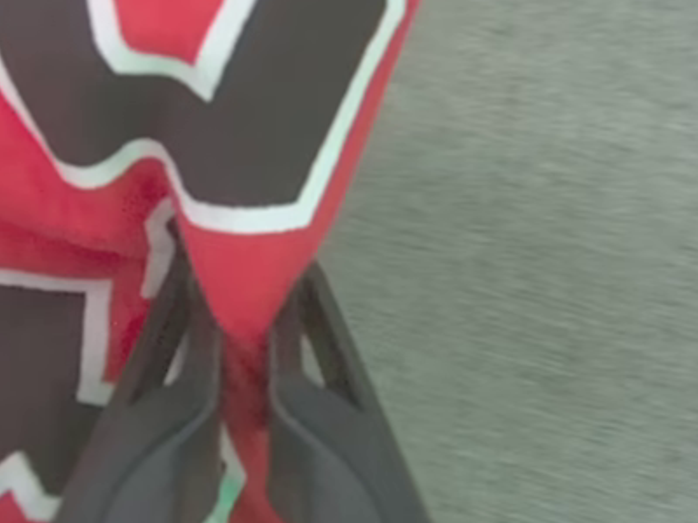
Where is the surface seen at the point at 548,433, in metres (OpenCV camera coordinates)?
(0.037, 0.032, 0.177)

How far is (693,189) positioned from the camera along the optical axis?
18.5 centimetres

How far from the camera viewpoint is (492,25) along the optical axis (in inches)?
7.02

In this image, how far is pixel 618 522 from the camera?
0.180 meters

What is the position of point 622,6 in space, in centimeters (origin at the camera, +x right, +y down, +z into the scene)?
(5.8, -5.4, 18.5)

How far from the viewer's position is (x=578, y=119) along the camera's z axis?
0.181 m

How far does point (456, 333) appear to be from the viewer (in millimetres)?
174

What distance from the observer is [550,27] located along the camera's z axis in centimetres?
18.1

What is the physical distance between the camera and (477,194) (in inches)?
6.93

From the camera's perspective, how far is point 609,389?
18.0 cm

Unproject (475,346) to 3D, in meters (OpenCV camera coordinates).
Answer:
(0.024, 0.016, 0.175)

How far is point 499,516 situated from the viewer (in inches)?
6.90
